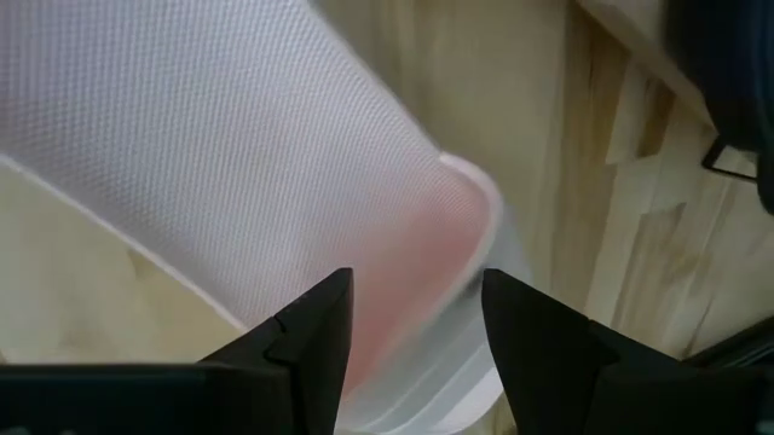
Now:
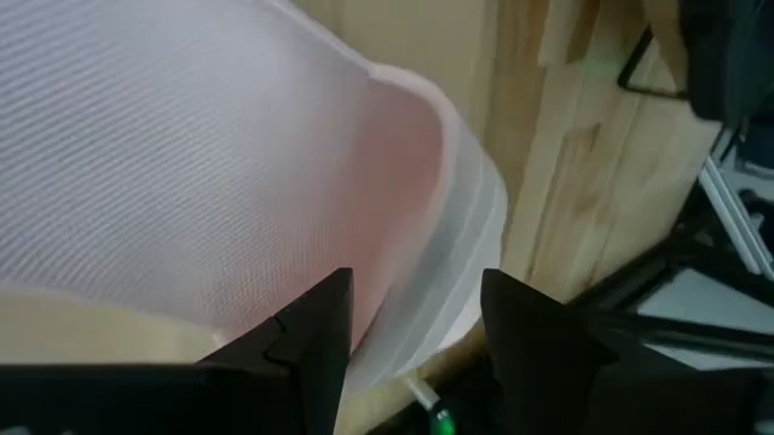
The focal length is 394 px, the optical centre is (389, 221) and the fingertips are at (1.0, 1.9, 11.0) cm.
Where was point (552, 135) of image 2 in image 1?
[627, 219]
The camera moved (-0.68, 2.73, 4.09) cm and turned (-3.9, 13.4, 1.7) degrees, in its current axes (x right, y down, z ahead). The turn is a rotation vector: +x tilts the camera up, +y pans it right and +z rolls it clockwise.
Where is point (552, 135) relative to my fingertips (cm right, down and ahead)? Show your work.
Same point in image 1: (627, 219)
Lens distortion: small
Without the rotation = (627, 219) rotated by (3.9, -13.4, -1.7) degrees = (515, 188)
Parallax in y = 188 − 135 = 53 px
Pixels from centre = 188 − 221 = -33 px
Depth = (focal length × move down − pixels from centre × move ahead) / parallax = (394 × 2.73 − (-33) × 4.09) / 53 = (1075.62 − (-134.97)) / 53 = 1210.59 / 53 = 22.8 cm
Right of the camera = (x − centre x) × depth / focal length = (552 − 389) × 22.8 / 394 = 9.4 cm
Down from the camera = (y − centre y) × depth / focal length = (135 − 221) × 22.8 / 394 = -5.0 cm
From the fingertips = (right, down, depth) − fingertips = (9.4, -5.0, 22.8) − (1.0, 1.9, 11.0) = (8.4, -6.9, 11.8) cm
Would the fingertips close on that exact spot? no
